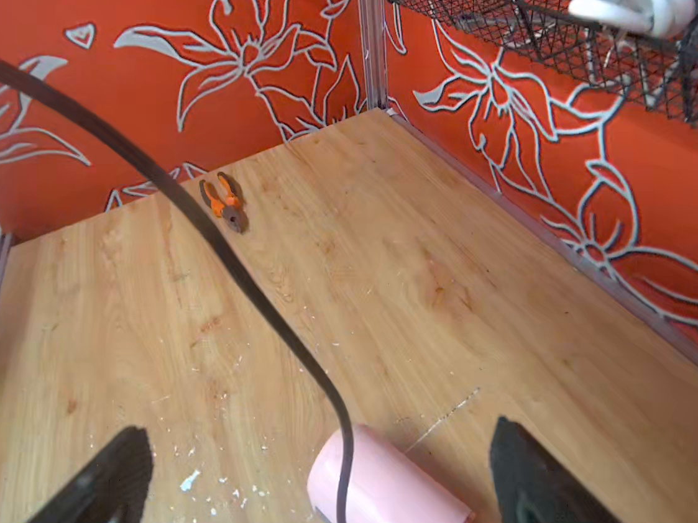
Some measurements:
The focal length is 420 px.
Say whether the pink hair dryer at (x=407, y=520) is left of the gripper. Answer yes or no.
no

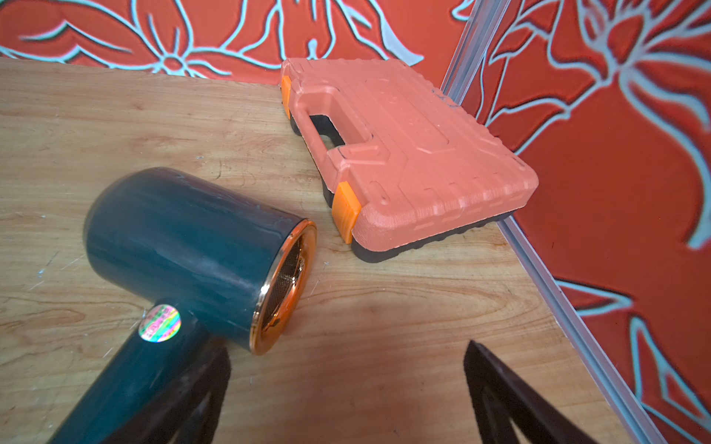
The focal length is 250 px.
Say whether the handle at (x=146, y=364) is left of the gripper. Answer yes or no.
yes

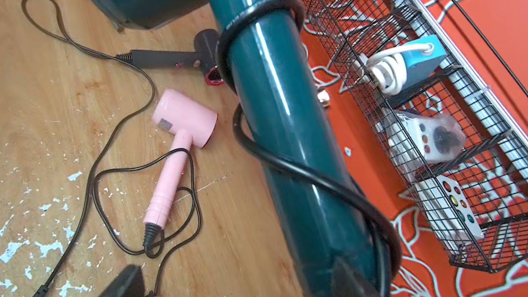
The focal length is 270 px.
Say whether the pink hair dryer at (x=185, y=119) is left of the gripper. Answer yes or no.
yes

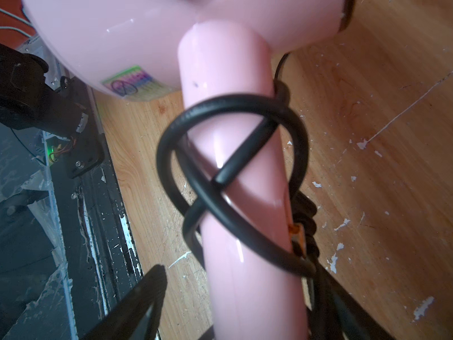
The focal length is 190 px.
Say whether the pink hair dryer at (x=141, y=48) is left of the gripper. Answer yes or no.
yes

